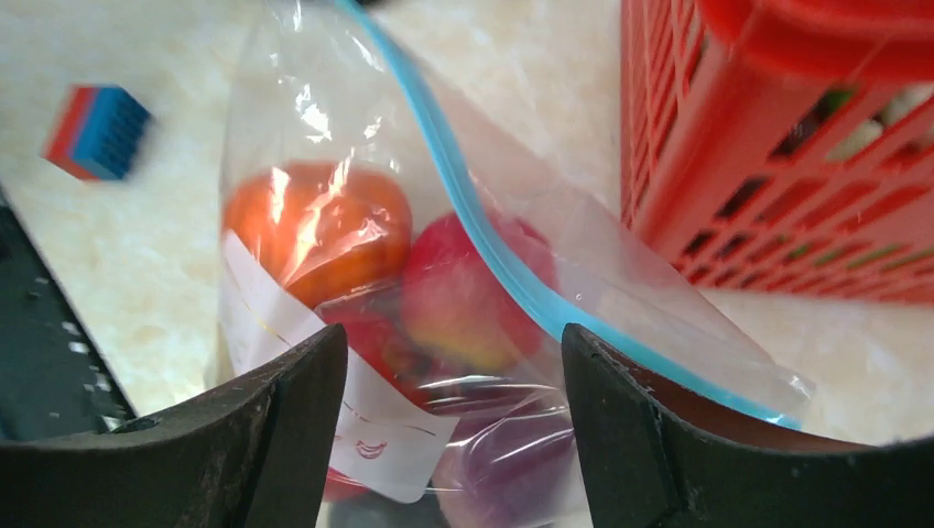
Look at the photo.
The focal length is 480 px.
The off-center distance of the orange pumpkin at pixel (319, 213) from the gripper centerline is 55mm left.
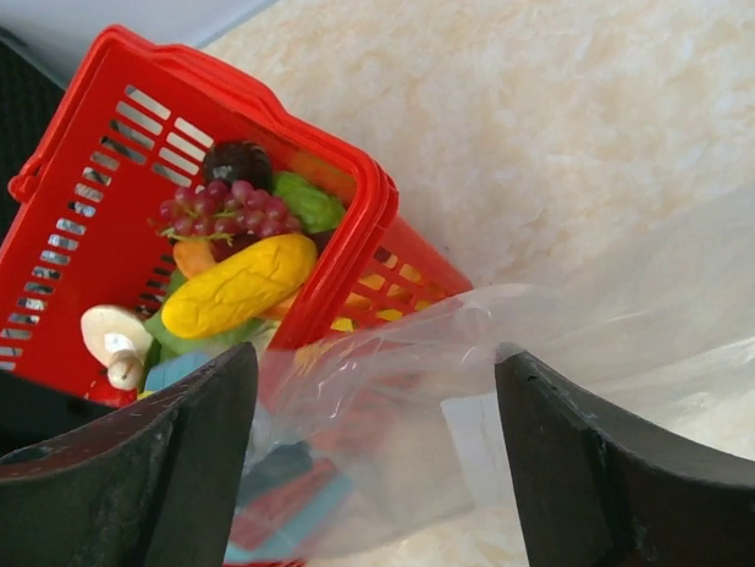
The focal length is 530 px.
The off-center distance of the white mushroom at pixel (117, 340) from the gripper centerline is 248mm left.
